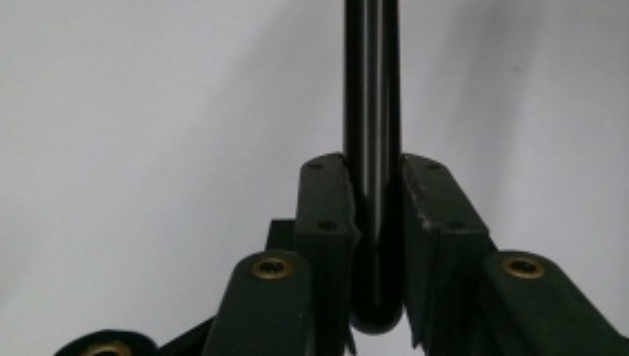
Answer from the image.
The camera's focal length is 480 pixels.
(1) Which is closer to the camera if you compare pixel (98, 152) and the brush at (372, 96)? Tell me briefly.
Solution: Depth-wise, of pixel (98, 152) and the brush at (372, 96), the nearer is the brush at (372, 96).
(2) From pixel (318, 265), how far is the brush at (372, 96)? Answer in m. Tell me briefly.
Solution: A string stretched from pixel (318, 265) to the brush at (372, 96) would measure 0.040 metres.
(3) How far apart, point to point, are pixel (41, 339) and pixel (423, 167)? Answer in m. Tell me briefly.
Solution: The straight-line distance between pixel (41, 339) and pixel (423, 167) is 0.144 metres.
